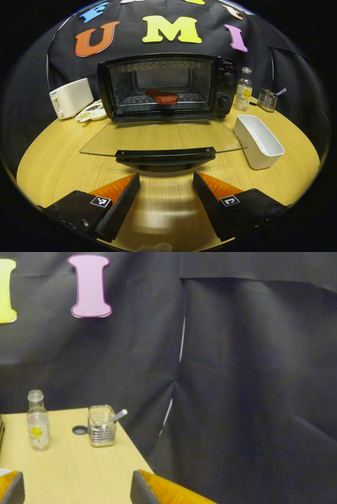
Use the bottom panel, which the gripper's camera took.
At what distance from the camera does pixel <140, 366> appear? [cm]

roughly 99.6 centimeters

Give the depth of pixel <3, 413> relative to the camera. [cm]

roughly 69.2 centimeters

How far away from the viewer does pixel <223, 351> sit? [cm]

roughly 86.6 centimeters

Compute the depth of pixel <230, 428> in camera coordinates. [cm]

roughly 84.5 centimeters

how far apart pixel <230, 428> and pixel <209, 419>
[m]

roughly 0.128 meters

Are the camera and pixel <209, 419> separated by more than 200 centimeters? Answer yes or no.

no

